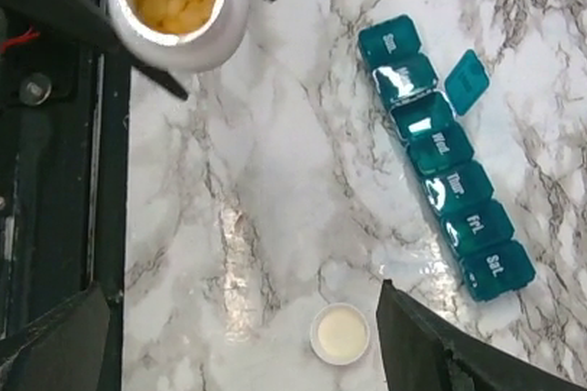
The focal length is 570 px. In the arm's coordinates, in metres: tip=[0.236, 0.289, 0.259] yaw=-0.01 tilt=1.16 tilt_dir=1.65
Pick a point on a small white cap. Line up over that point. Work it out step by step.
Small white cap: at (339, 335)
Where the gripper would land: (329, 358)
Gap right in the picture: about 0.007 m
Gap up in the picture: about 0.015 m
Picture right, in the arm's axes = (cos(yaw), sin(yaw)) = (cos(-0.01), sin(-0.01)) = (1.000, -0.010)
Picture up, in the arm's axes = (-sin(yaw), cos(yaw)) = (0.010, 1.000)
Move = gap right * picture right + gap up * picture up = 0.007 * (1.000, -0.010) + 0.015 * (0.010, 1.000) = (0.007, 0.015) m
Goal = tip + move = (0.236, 0.289) + (0.007, 0.015) = (0.243, 0.304) m
Distance to move = sqrt(0.007^2 + 0.015^2) = 0.017 m
Already lined up (within 0.02 m)? 0.017 < 0.02, so yes
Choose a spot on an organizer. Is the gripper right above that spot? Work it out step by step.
Organizer: at (477, 228)
Where the gripper would land: (329, 358)
Gap right in the picture: about 0.099 m
Gap up in the picture: about 0.076 m
Picture right, in the arm's axes = (cos(yaw), sin(yaw)) = (cos(-0.01), sin(-0.01)) = (1.000, -0.010)
Picture up, in the arm's axes = (-sin(yaw), cos(yaw)) = (0.010, 1.000)
Move = gap right * picture right + gap up * picture up = 0.099 * (1.000, -0.010) + 0.076 * (0.010, 1.000) = (0.100, 0.075) m
Goal = tip + move = (0.236, 0.289) + (0.100, 0.075) = (0.336, 0.364) m
Distance to move = sqrt(0.100^2 + 0.075^2) = 0.125 m
Lined up (within 0.02 m)? 0.125 >= 0.02, so no
